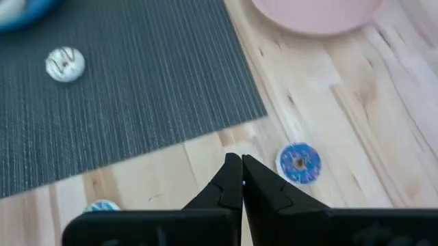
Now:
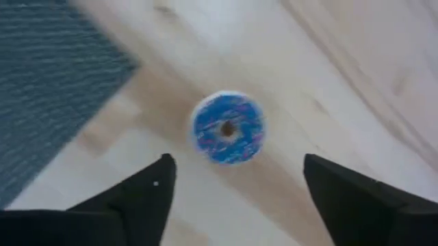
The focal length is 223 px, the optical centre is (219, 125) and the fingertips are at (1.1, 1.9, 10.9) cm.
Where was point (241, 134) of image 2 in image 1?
[306, 167]
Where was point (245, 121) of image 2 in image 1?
[310, 161]
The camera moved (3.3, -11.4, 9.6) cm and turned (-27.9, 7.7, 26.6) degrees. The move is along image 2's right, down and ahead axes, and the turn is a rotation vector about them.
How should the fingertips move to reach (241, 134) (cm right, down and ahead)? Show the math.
In image 1: (306, 167)
Lens distortion: small
With the camera's turn undone = (306, 167) rotated by (27.9, -7.7, -26.6) degrees = (262, 22)
Shift in y = 22 - 134 = -112 px
Pixels from centre = 22 - 125 = -103 px
Depth = (focal length × move down - pixels from centre × move ahead) / shift = (223 × (-11.4) - (-103) × 9.6) / (-112) = (-2542.2 - (-988.8)) / (-112) = -1553.4 / (-112) = 13.9 cm
Right of the camera = (x - centre x) × depth / focal length = (241 - 219) × 13.9 / 223 = 1.4 cm
Down from the camera = (y - centre y) × depth / focal length = (134 - 125) × 13.9 / 223 = 0.6 cm
From the fingertips = (right, down, depth) - fingertips = (1.4, 0.6, 13.9) - (1.1, 1.9, 10.9) = (0.3, -1.3, 3.0) cm
Between the fingers? no
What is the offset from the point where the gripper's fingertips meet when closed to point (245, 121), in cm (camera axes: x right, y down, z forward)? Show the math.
In image 1: (310, 161)
Lens distortion: small
With the camera's turn undone = (310, 161) rotated by (27.9, -7.7, -26.6) degrees = (264, 13)
Shift in y = 13 - 121 = -108 px
Pixels from centre = 13 - 125 = -112 px
Depth = (focal length × move down - pixels from centre × move ahead) / shift = (223 × (-11.4) - (-112) × 9.6) / (-108) = (-2542.2 - (-1075.2)) / (-108) = -1467 / (-108) = 13.6 cm
Right of the camera = (x - centre x) × depth / focal length = (245 - 219) × 13.6 / 223 = 1.6 cm
Down from the camera = (y - centre y) × depth / focal length = (121 - 125) × 13.6 / 223 = -0.2 cm
From the fingertips = (right, down, depth) - fingertips = (1.6, -0.2, 13.6) - (1.1, 1.9, 10.9) = (0.5, -2.1, 2.7) cm
Between the fingers? no
